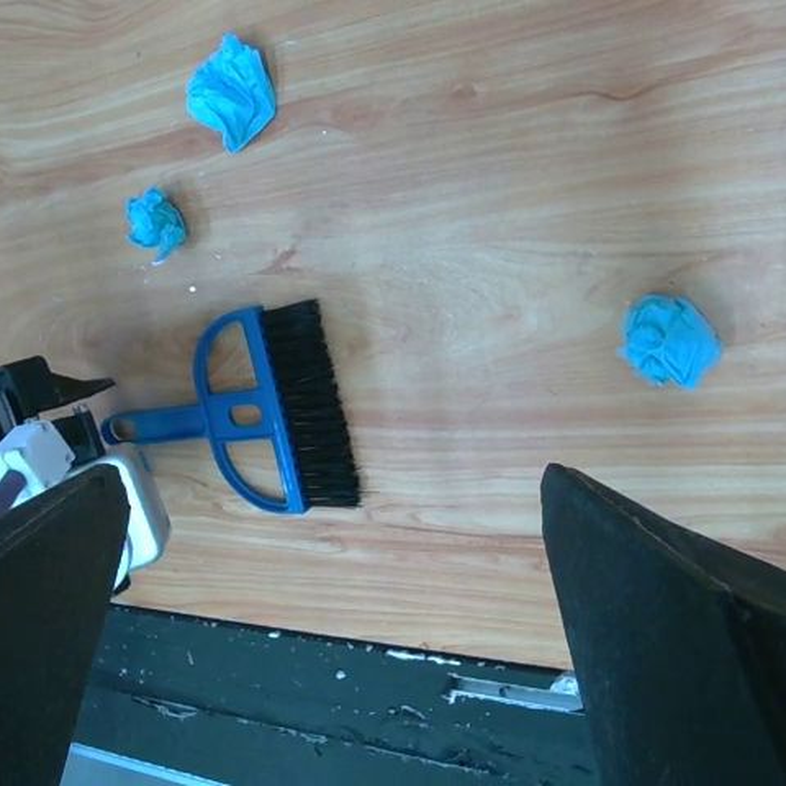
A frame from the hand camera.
Q: What lateral correction lines the TCP up with the blue hand brush? Reply in plain English.
A: From here, 1.3 centimetres to the left.
Q: How far forward, along the gripper's axis, is the blue hand brush from the tips of the jaws? Reply in plain English.
A: Around 13.9 centimetres to go.
